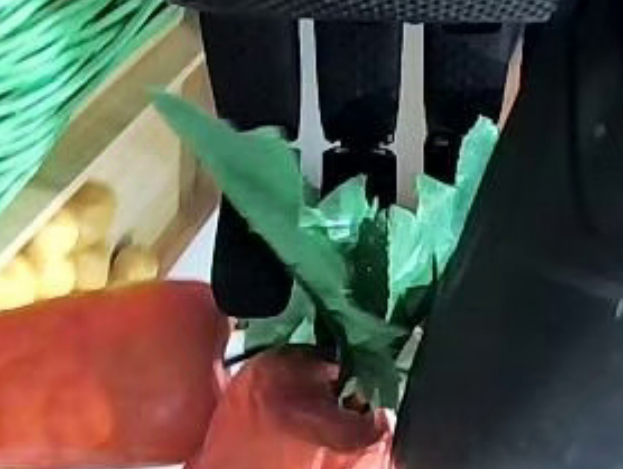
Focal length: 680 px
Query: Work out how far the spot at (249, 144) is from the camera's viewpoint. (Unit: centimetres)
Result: Roughly 10.9cm.
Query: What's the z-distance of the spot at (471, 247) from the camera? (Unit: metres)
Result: Roughly 0.064m.
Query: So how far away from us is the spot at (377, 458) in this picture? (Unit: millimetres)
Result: Roughly 116mm.
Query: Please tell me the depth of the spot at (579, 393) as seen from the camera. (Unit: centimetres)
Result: Roughly 6.2cm.
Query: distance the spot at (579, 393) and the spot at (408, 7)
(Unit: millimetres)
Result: Roughly 42mm.
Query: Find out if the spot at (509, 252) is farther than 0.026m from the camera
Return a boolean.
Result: True
